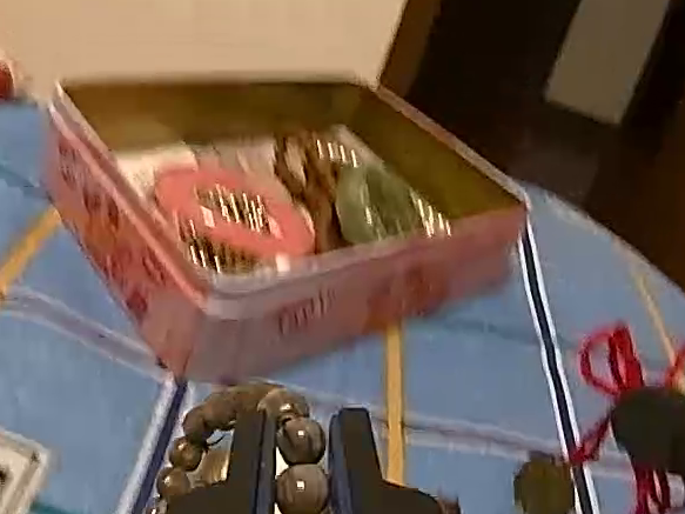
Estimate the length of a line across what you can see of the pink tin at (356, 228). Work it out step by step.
True size ≈ 20.7 cm
Endpoints: (71, 231), (522, 227)
Apparent size = √((522 - 71)² + (231 - 227)²) = 451 px
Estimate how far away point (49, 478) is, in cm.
19.6
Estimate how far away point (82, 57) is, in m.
1.366
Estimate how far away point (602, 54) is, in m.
2.998
